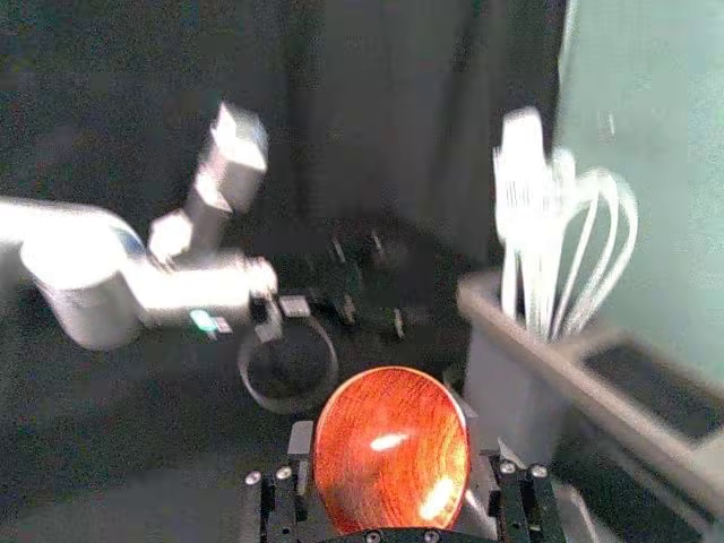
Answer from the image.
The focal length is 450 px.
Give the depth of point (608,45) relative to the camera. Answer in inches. 28.5
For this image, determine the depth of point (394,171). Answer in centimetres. 85.0
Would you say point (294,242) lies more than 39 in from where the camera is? no
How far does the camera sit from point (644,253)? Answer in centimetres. 75.3
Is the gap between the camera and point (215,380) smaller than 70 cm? yes
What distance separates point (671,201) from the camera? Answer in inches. 27.4
